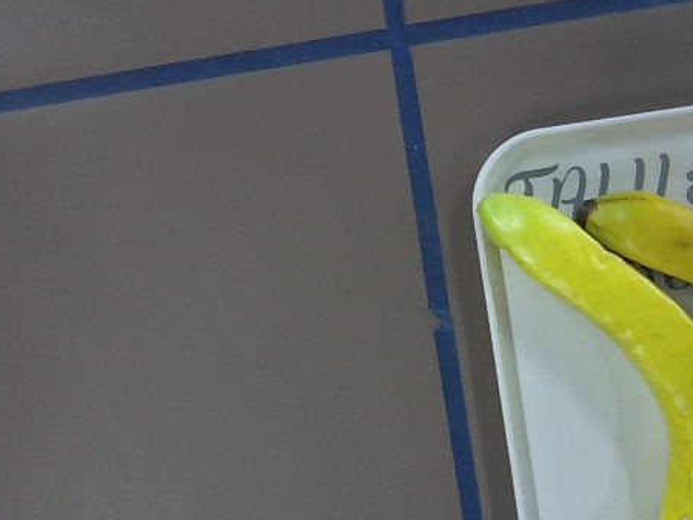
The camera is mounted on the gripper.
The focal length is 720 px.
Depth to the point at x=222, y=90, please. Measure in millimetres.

349

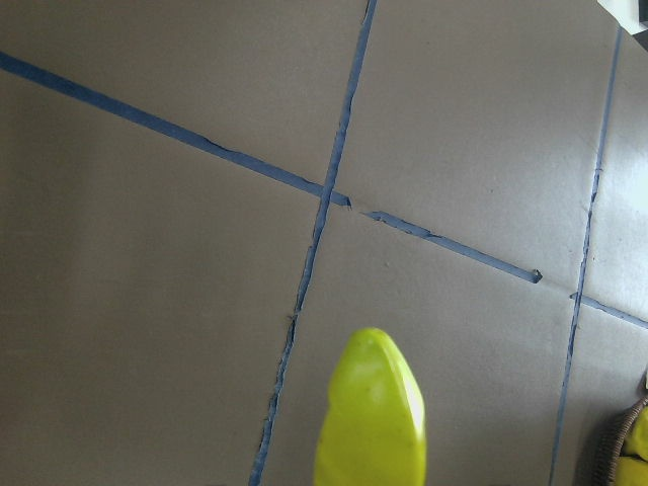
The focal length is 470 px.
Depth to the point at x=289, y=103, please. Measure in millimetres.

389

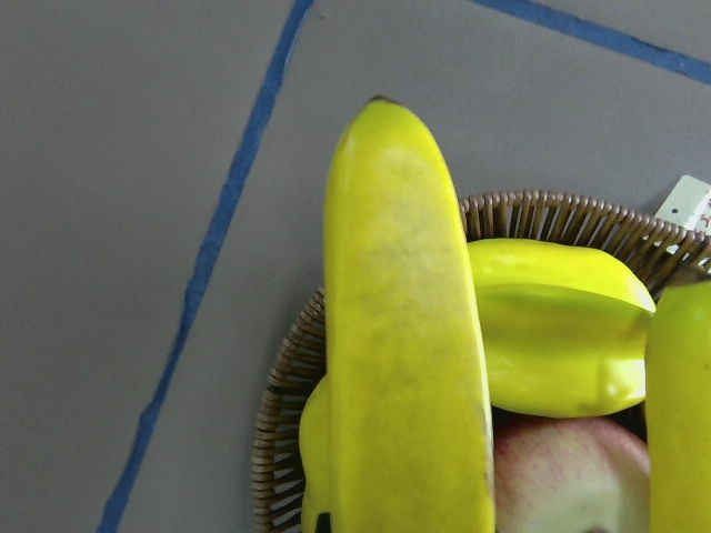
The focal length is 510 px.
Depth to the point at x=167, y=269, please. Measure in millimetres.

260

